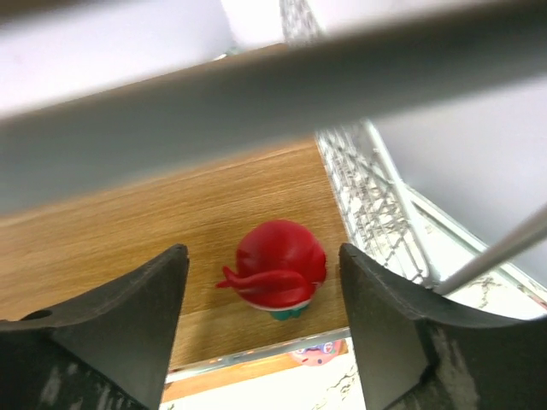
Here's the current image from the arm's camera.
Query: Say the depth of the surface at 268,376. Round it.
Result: roughly 15 inches
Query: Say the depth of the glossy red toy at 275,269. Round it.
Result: roughly 5 inches
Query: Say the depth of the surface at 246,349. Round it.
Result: roughly 6 inches
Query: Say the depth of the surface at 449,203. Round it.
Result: roughly 17 inches
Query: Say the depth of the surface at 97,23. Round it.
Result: roughly 18 inches
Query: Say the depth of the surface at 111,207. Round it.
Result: roughly 8 inches
